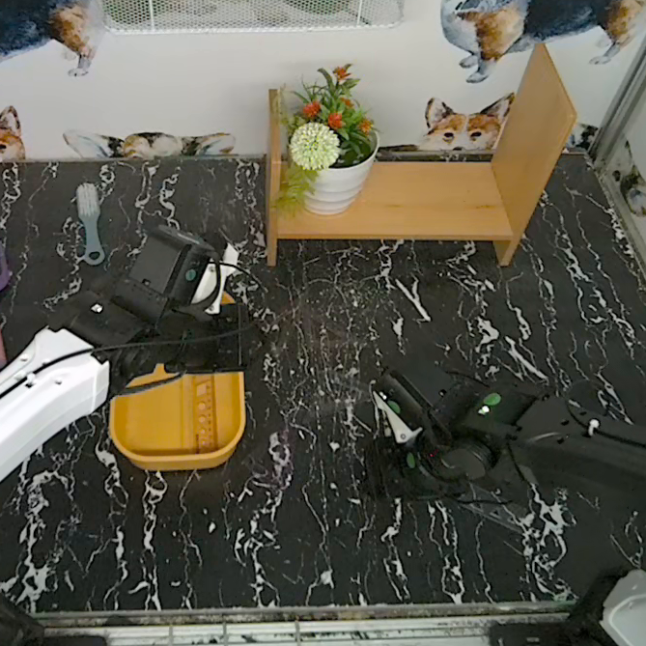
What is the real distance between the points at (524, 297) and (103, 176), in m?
0.698
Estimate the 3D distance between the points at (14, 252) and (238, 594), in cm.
59.2
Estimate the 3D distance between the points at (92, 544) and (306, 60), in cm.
74.3
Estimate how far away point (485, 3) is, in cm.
107.1
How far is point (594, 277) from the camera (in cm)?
108.6
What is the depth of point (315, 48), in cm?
111.8
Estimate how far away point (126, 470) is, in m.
0.893
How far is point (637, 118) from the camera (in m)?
1.187
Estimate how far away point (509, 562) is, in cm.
83.0
